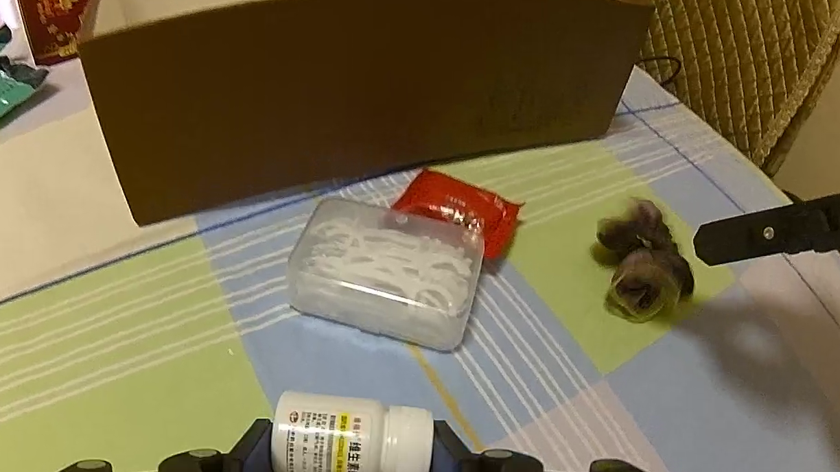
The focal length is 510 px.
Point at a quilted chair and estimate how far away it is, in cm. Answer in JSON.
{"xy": [733, 27], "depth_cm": 56.2}
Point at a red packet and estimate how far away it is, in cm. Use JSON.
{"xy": [458, 205], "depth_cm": 26.0}
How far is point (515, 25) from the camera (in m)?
0.240
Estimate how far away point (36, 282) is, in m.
0.248
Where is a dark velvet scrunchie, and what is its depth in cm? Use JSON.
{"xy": [641, 267], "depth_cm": 21.8}
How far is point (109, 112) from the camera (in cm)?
20.8
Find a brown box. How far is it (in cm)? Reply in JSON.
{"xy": [364, 97], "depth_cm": 25.4}
